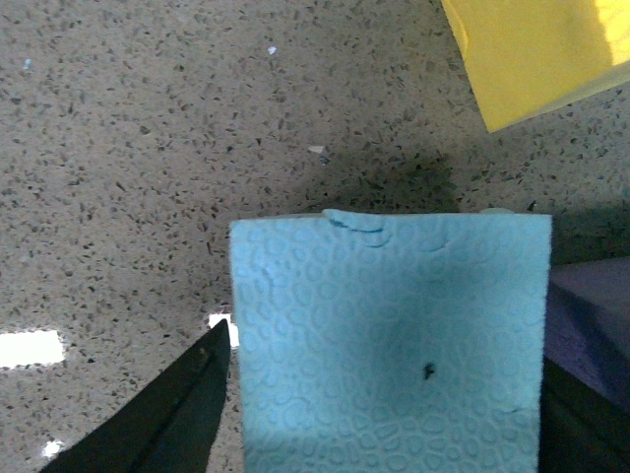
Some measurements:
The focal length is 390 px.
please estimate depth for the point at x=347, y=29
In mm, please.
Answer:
It's 124 mm away.
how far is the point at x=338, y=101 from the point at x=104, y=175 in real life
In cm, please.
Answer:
Close to 8.4 cm.
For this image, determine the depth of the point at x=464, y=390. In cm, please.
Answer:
Close to 7.2 cm.
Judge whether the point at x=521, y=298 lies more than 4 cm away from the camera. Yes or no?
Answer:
yes
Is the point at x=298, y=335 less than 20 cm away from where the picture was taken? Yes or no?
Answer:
yes
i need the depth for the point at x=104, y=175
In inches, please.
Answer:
Around 5.4 in.
